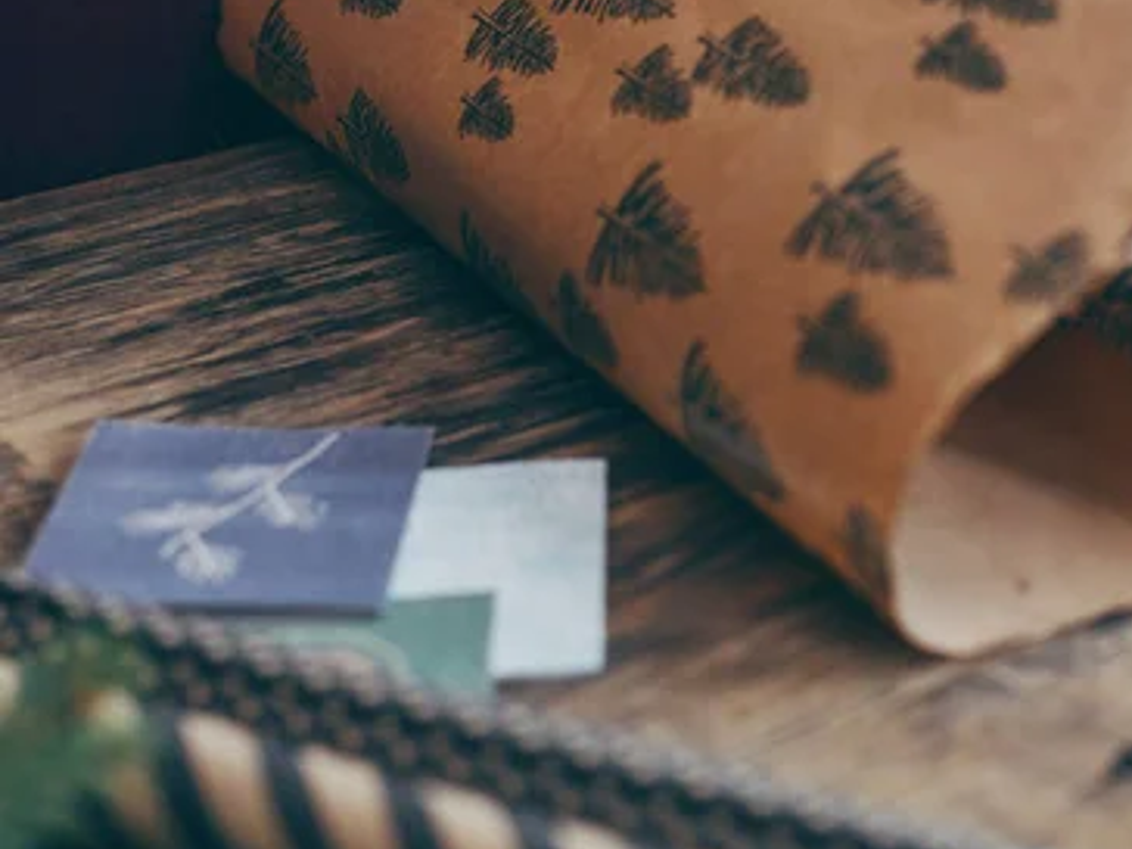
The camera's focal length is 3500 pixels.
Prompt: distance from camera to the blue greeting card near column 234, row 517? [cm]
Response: 130.0 cm

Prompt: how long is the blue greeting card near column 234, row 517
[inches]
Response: 5.3 in

